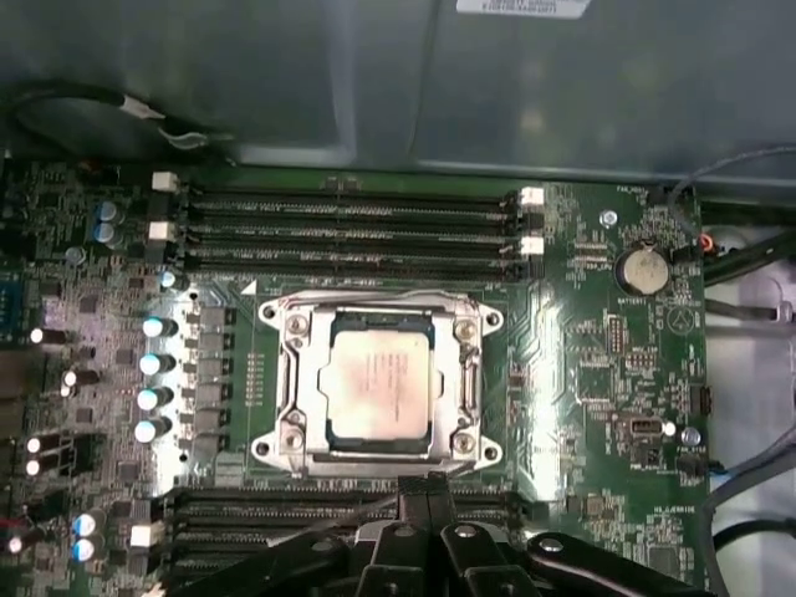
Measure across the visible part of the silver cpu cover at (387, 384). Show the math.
Real size ≈ 8.2 cm
Endpoints: (277, 384), (479, 384)
Apparent size = 479 - 277 = 202 px
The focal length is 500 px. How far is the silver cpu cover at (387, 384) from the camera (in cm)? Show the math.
Depth = focal length × real size / apparent size = 500 × 8.2 / 202 = 20.3 cm
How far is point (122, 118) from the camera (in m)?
0.174
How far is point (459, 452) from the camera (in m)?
0.199
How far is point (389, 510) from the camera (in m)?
0.195
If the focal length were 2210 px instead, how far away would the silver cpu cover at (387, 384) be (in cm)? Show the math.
Depth = focal length × real size / apparent size = 2210 × 8.2 / 202 = 89.7 cm
